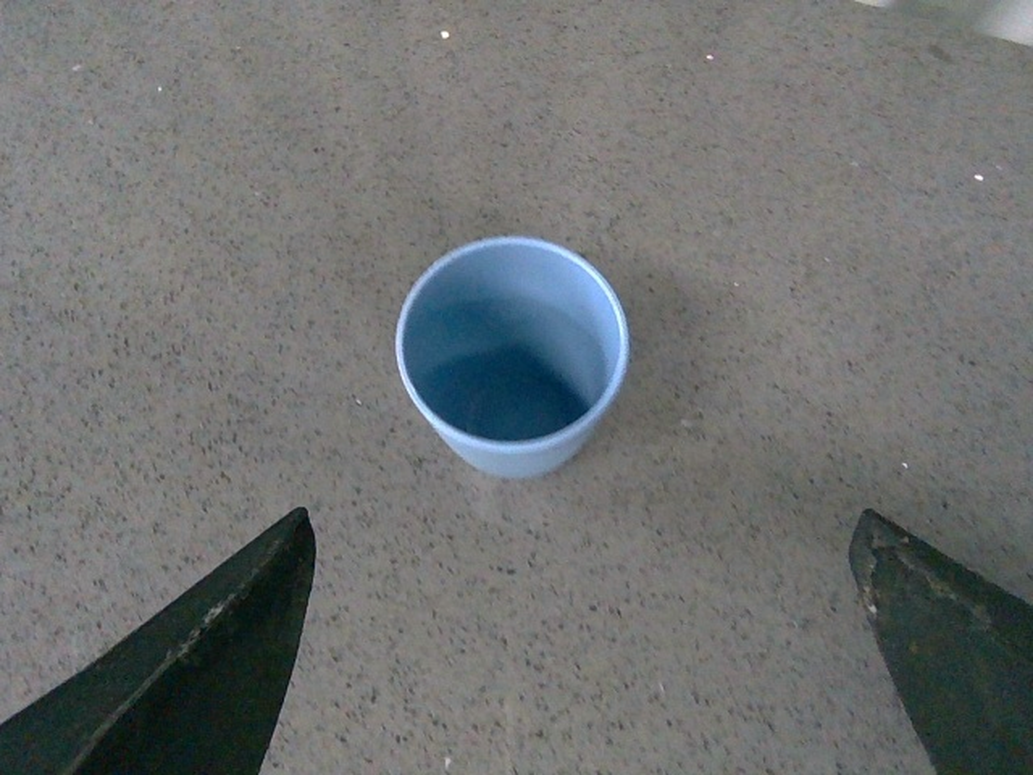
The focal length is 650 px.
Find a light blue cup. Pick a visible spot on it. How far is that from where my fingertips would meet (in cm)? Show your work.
Where the fingertips would meet: at (572, 532), depth ≈ 10.2 cm
Light blue cup: at (510, 339), depth ≈ 28.4 cm
Ahead = object depth - fingertip depth = 28.4 - 10.2 = 18.2 cm
Right of the fingertips ≈ -1.1 cm
Down from the fingertips ≈ -4.6 cm
Distance = √(ahead² + right² + down²) = √(18.2² + (-1.1)² + (-4.6)²) = 18.8 cm
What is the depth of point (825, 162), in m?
0.371
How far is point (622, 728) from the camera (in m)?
0.266
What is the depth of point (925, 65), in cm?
39.8
